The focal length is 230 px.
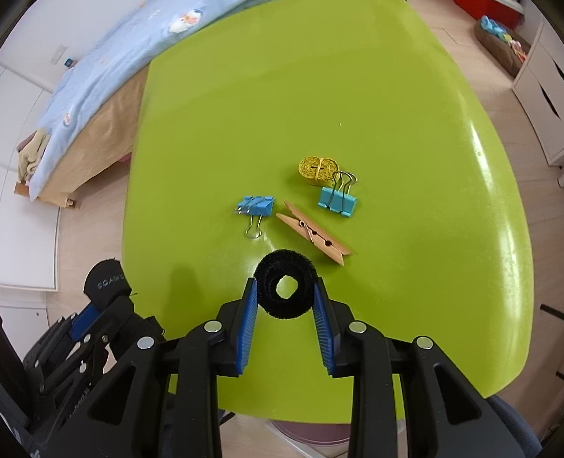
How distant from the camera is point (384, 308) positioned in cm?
13.8

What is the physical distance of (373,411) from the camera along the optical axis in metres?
0.04

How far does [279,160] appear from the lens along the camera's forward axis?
181mm

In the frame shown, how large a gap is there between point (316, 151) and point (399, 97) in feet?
0.32

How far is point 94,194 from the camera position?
37.80 inches

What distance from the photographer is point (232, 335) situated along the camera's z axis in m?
0.07

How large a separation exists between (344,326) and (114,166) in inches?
50.73

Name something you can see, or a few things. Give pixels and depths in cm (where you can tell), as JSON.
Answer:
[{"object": "wooden clothespin", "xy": [314, 237], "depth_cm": 14.9}, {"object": "black fuzzy velcro roll", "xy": [285, 294]}, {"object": "table", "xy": [283, 102], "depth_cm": 19.0}, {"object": "yellow rolled tape", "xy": [318, 170], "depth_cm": 15.5}]

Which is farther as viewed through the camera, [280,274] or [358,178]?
[358,178]

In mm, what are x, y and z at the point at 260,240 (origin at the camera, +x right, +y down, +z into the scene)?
(-16, 9, 173)

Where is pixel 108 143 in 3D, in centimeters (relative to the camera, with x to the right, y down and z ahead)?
(-60.2, -29.7, 56.8)

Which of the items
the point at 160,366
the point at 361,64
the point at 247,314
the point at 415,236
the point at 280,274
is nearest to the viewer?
the point at 160,366

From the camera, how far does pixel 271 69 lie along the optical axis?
0.20m

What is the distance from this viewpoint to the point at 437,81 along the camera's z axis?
148mm

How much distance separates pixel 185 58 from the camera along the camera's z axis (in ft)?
0.88

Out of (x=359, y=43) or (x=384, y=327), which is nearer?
(x=384, y=327)

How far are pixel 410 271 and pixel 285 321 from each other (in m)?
0.10

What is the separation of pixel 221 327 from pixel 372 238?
0.12 meters
